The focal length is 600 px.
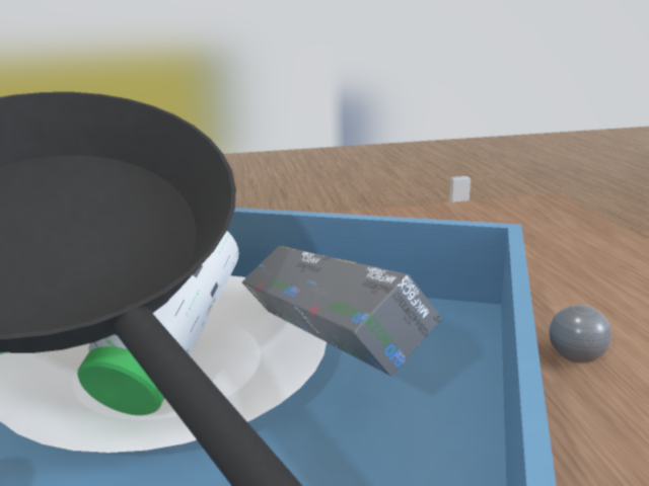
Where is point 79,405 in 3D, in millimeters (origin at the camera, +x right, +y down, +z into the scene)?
(-163, 109, 397)

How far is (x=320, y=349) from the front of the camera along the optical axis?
0.423 meters

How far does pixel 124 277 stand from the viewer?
0.388 m

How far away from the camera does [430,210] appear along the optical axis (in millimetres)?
784

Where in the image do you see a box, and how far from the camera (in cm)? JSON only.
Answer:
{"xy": [346, 305], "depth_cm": 34.0}

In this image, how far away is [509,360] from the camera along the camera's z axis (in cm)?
37.2

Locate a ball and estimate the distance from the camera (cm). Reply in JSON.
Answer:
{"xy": [580, 333], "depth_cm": 42.1}

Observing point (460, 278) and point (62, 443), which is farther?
point (460, 278)

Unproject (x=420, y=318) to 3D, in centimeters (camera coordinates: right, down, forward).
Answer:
(5.3, 4.2, 32.9)

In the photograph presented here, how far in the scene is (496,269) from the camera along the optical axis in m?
0.515

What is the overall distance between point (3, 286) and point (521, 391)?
31.0cm

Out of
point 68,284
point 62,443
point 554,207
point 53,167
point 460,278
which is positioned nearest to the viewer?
point 62,443

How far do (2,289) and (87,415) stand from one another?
0.096 m

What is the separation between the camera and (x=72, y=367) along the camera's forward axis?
0.441m

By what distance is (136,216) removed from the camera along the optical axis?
43.1cm

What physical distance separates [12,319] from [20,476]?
0.091m

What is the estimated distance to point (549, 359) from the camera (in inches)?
17.61

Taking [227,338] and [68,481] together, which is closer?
[68,481]

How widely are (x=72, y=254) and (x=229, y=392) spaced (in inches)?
5.52
